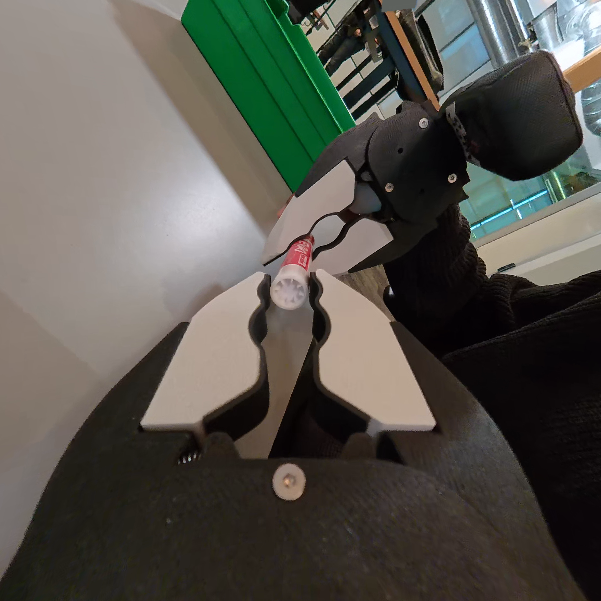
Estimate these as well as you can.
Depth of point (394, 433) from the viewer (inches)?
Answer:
approx. 2.5in
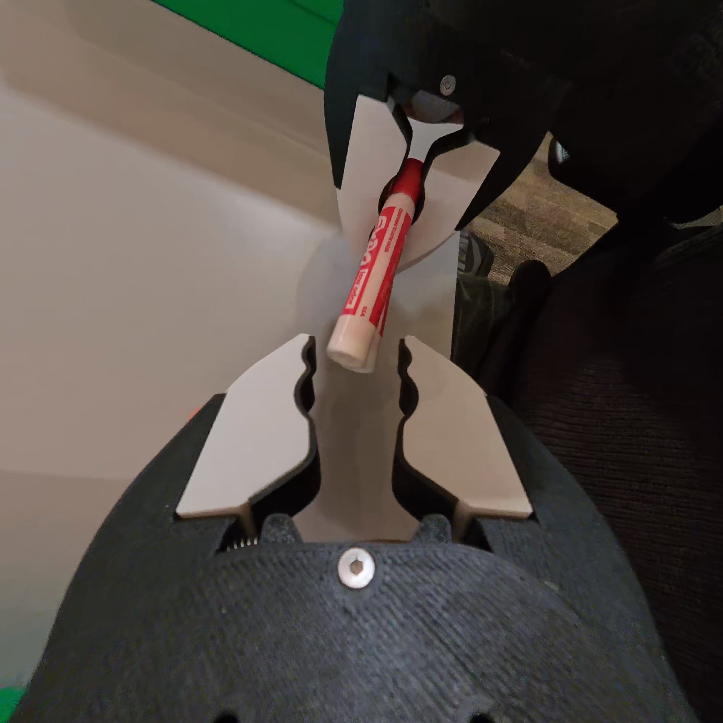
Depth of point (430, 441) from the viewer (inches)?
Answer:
approx. 3.1in
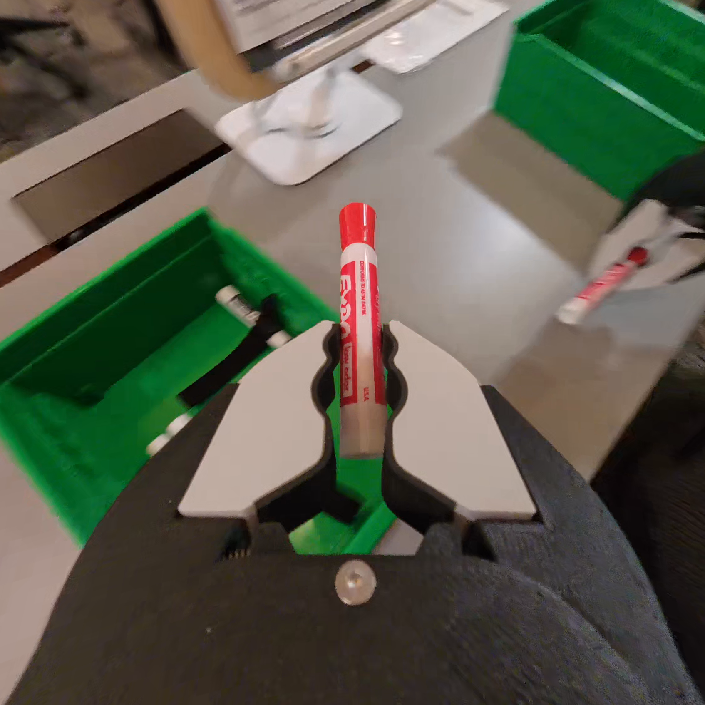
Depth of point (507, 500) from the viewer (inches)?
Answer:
approx. 2.6in
